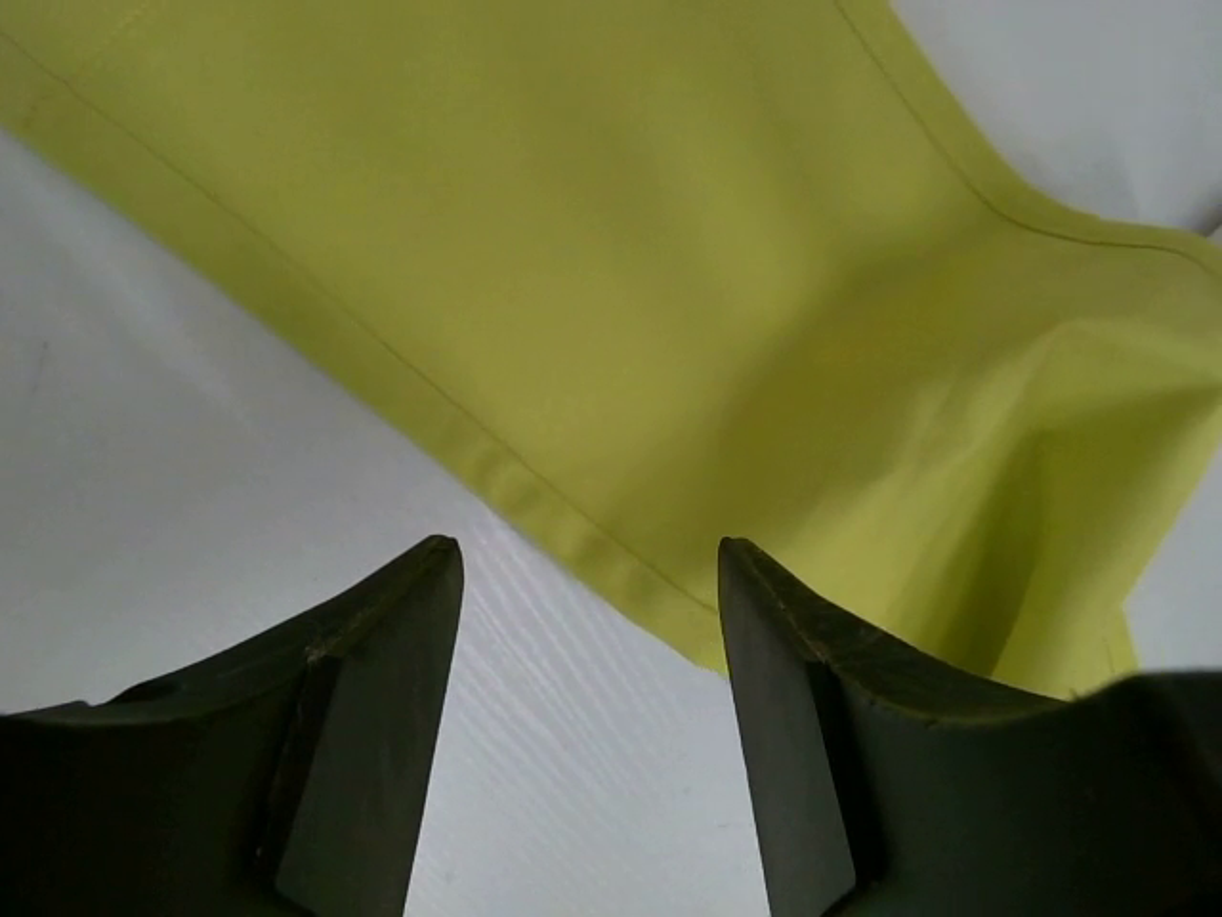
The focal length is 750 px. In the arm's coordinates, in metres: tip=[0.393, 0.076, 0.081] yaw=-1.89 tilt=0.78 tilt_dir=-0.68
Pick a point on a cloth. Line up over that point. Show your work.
Cloth: pixel (690, 276)
Spot straight below the gripper: (520, 490)
Gap right in the image ~ 0.051 m
Gap up in the image ~ 0.059 m
Image right, in the arm's axes = (cos(yaw), sin(yaw)) = (cos(-1.89), sin(-1.89)) = (-0.314, -0.949)
Image up, in the arm's axes = (-sin(yaw), cos(yaw)) = (0.949, -0.314)
Move = gap right * image right + gap up * image up = 0.051 * (-0.314, -0.949) + 0.059 * (0.949, -0.314) = (0.040, -0.067) m
Goal = tip + move = (0.393, 0.076) + (0.040, -0.067) = (0.433, 0.009) m
Distance to move = sqrt(0.040**2 + (-0.067)**2) = 0.078 m
Lined up already (within 0.02 m)? 0.078 >= 0.02, so no
